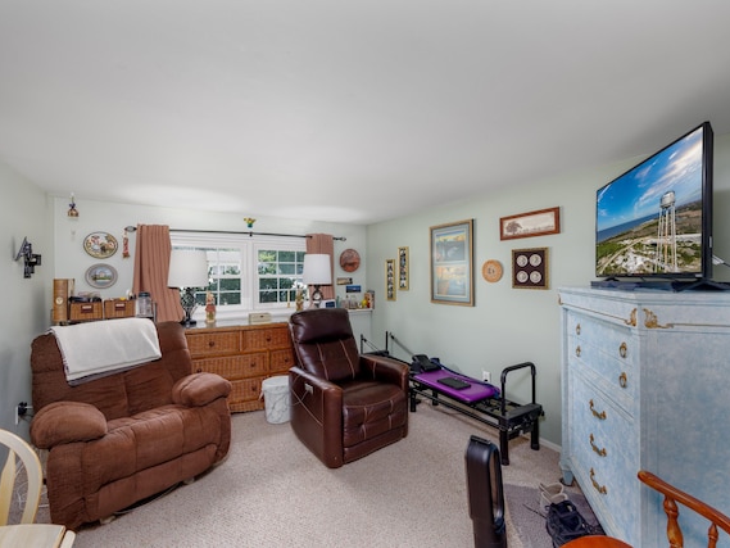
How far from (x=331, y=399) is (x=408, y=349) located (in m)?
2.03

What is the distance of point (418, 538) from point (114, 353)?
2.40 meters

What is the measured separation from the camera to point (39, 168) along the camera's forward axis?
2.36m

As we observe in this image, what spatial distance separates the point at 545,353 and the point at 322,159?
7.82 ft

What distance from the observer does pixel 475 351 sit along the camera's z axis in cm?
326

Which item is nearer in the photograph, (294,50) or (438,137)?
(294,50)

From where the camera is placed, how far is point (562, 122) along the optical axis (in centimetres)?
166

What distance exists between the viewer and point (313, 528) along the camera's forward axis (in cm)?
178

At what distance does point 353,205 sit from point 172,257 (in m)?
1.90

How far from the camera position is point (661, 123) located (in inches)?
65.8

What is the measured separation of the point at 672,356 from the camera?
1228 mm

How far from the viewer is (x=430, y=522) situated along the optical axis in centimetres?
180

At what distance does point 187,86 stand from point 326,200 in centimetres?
207

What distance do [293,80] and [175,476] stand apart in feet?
7.98

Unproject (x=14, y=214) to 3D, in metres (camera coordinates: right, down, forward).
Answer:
(-2.63, -0.44, 2.36)

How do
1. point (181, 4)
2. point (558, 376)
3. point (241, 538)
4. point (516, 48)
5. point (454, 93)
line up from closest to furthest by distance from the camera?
point (181, 4) → point (516, 48) → point (454, 93) → point (241, 538) → point (558, 376)

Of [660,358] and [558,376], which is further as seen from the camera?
[558,376]

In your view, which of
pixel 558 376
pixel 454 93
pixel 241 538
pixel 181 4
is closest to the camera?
pixel 181 4

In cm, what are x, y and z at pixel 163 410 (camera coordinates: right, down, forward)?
(-143, 97, 223)

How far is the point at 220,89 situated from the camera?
135cm

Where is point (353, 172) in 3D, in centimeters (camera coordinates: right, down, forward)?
(-9, -80, 247)

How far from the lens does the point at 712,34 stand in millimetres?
1037
